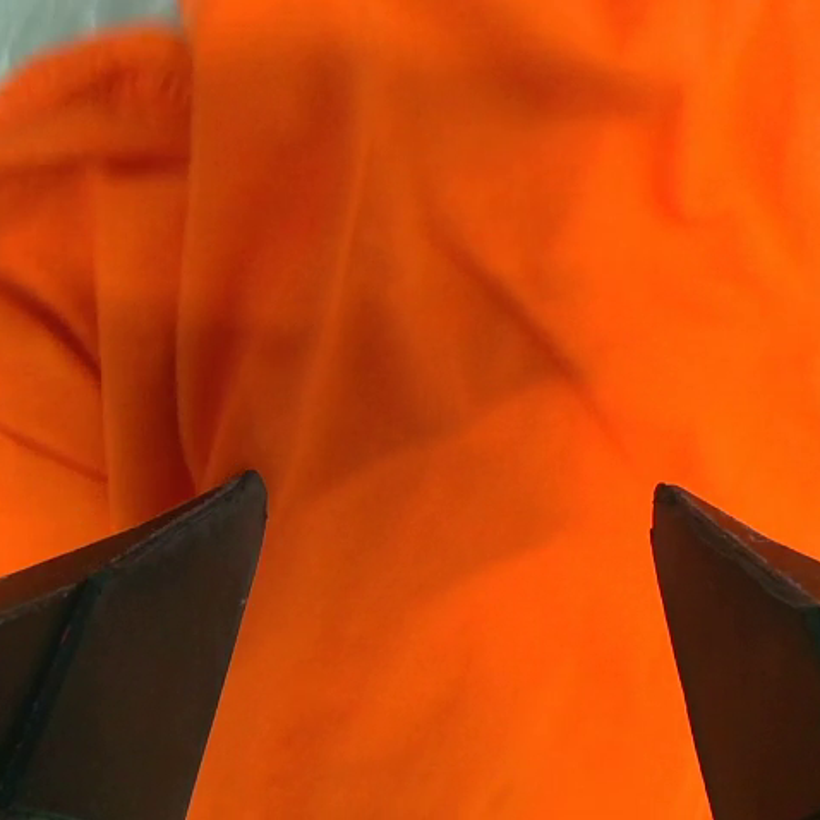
forward fingertip travel left to the orange fabric at (476, 270): 81 mm
the orange fabric at (476, 270) offset from gripper (L/R): 3 mm to the right
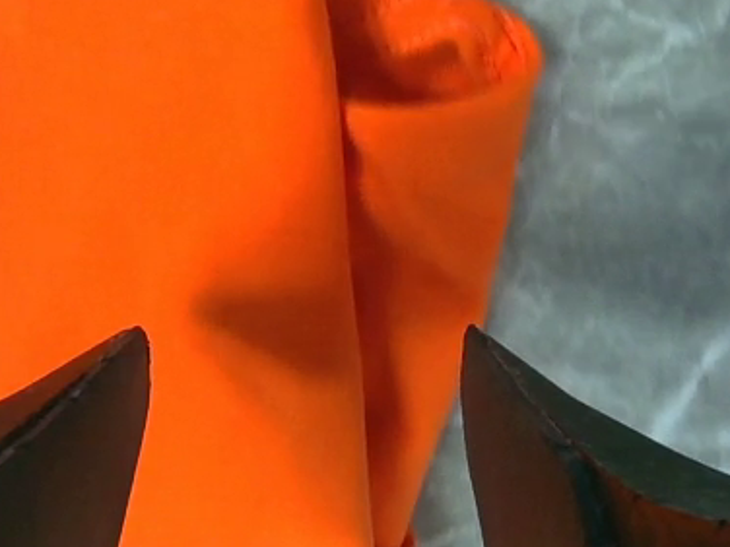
forward fingertip travel left to the orange fabric at (26, 107): 52 mm
the orange fabric at (26, 107) offset from gripper (L/R): 63 mm to the left
